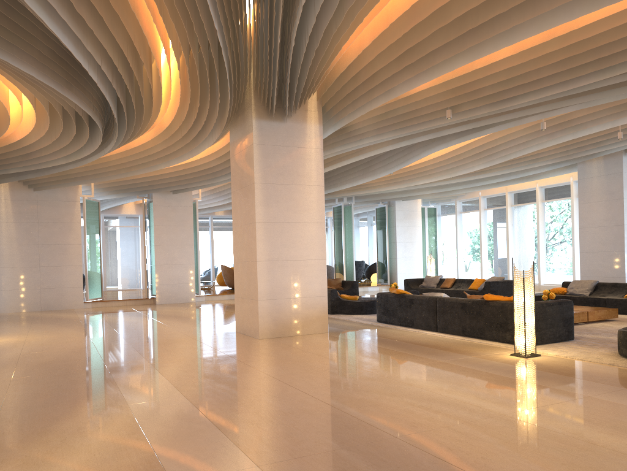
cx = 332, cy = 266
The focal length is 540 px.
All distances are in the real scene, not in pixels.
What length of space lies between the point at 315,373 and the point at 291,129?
4594 millimetres

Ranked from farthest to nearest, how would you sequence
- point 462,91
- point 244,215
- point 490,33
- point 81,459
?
point 244,215 > point 462,91 > point 490,33 > point 81,459

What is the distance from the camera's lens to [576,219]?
55.9 feet

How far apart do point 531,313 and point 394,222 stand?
15168 millimetres

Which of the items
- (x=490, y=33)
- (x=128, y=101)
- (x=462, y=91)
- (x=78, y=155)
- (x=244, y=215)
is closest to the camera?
(x=490, y=33)

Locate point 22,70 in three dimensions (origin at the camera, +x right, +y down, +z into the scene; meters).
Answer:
(-3.54, -2.24, 6.20)

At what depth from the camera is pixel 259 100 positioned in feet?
28.6

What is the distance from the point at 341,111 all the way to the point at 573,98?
11.8ft

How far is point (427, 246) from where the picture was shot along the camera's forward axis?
74.5ft

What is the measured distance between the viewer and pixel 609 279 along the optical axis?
1330 cm

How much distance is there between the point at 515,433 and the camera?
3.75 m

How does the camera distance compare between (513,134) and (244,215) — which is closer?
(244,215)

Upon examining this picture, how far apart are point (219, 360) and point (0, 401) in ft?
8.14

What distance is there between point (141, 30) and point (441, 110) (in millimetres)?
4809

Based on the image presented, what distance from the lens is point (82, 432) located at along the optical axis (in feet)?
13.3

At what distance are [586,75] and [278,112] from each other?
4583 mm

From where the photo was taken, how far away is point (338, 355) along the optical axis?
23.1ft

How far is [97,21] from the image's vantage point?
5.77m

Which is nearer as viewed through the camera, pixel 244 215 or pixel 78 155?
pixel 244 215

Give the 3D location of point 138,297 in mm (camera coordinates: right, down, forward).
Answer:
(-6506, 1011, 18189)

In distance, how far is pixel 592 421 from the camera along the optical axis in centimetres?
397

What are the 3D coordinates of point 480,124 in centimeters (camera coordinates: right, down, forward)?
(259, -250, 951)

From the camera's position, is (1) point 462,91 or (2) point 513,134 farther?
(2) point 513,134
